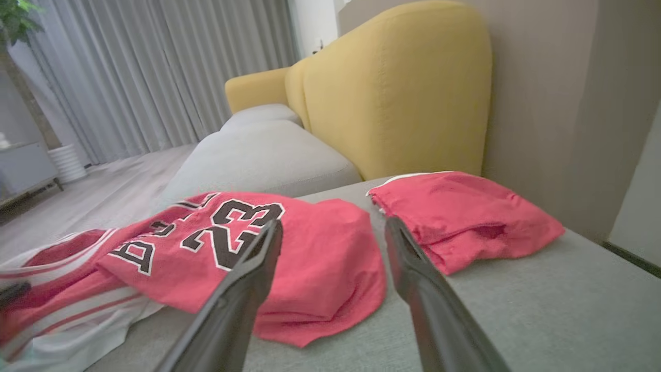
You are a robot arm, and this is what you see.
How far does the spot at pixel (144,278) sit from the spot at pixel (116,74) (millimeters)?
3958 millimeters
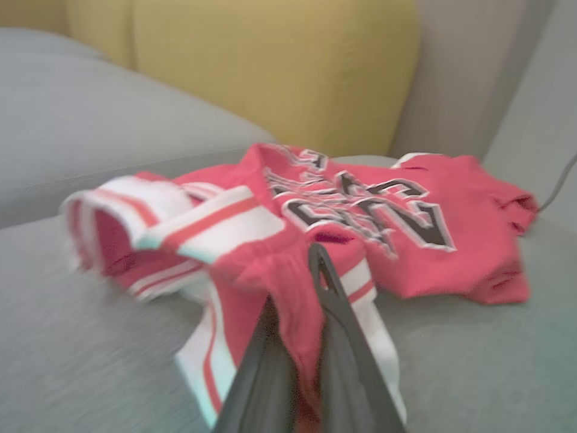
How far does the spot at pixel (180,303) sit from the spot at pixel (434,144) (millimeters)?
761 millimeters
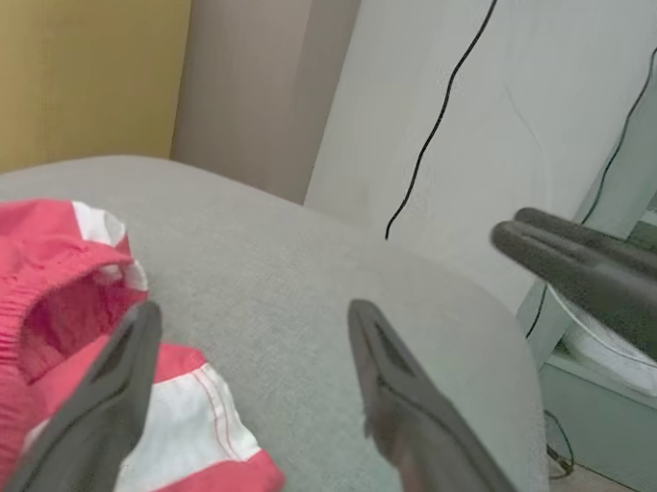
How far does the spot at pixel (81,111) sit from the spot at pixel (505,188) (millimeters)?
782 millimeters
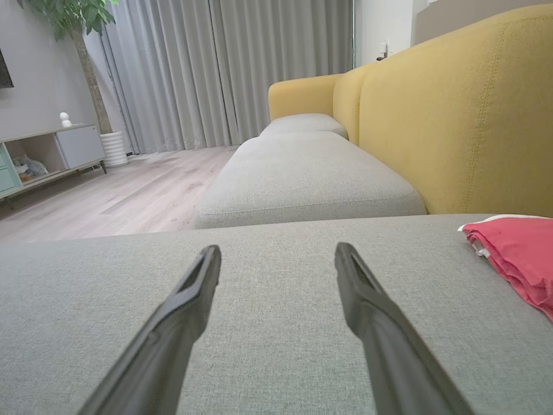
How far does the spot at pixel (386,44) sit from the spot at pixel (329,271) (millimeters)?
2260 millimeters
